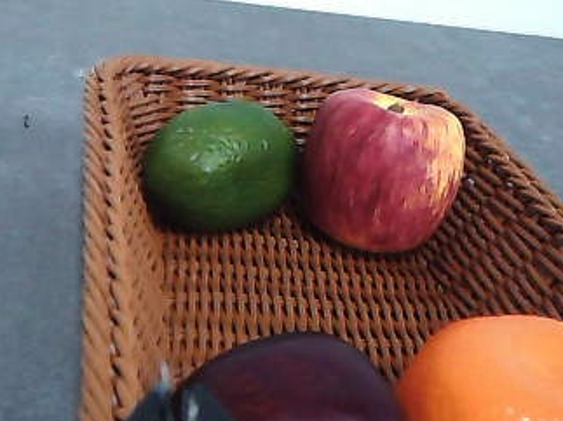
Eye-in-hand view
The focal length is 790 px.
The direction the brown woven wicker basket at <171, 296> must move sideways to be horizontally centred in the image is right.
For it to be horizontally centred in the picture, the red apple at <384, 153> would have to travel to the left.
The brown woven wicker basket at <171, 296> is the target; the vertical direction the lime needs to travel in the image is down.
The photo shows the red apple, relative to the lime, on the right.
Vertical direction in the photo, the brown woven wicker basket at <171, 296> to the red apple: up.
